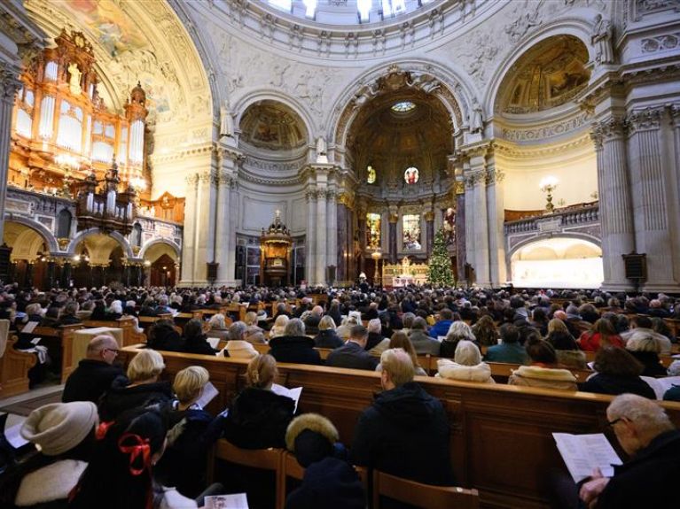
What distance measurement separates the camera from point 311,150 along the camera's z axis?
64.8 ft

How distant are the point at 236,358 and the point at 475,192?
15624 mm

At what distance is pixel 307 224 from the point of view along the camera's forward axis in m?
20.0

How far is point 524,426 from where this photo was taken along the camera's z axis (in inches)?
85.2

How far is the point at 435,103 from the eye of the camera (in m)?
19.2

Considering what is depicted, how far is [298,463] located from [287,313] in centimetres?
562

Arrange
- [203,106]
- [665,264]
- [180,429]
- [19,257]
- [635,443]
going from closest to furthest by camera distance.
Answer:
[635,443]
[180,429]
[665,264]
[19,257]
[203,106]

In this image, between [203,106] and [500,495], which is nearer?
[500,495]

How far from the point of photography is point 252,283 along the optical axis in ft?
63.6

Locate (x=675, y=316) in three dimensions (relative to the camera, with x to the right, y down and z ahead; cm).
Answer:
(573, 106, 582)

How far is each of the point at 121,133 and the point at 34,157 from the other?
425 centimetres

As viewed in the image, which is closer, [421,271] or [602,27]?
[602,27]

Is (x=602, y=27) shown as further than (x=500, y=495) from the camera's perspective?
Yes

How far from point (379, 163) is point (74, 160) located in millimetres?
18632

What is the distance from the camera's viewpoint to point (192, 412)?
6.19 ft

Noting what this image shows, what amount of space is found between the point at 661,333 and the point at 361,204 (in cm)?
2120

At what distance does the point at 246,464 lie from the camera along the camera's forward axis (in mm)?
1814

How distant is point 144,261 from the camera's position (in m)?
15.4

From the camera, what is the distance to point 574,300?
8180 millimetres

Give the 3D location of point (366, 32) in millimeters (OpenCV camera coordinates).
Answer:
(1547, -12942, 19797)

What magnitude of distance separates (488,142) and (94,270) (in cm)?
1901

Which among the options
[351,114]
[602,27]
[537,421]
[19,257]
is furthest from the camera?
[351,114]

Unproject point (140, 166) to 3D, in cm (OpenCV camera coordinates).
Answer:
(-1032, -454, 1761)
